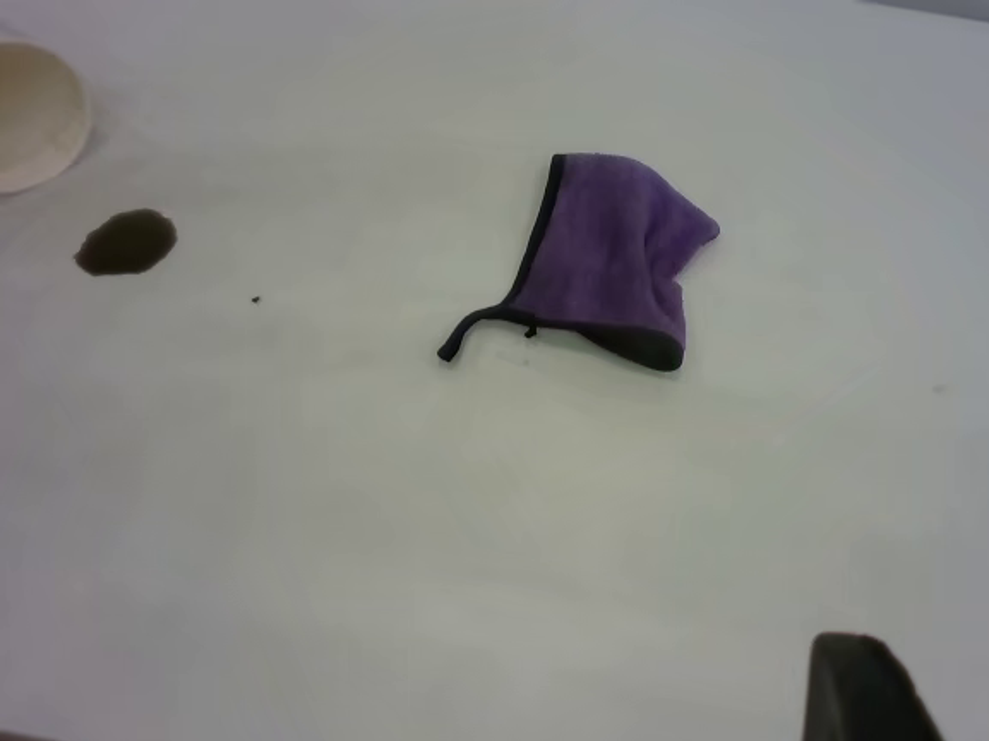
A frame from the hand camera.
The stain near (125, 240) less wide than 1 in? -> No
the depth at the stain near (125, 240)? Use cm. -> 58.2 cm
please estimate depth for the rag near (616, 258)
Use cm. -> 57.0 cm
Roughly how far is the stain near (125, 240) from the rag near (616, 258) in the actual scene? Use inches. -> 10.7 in
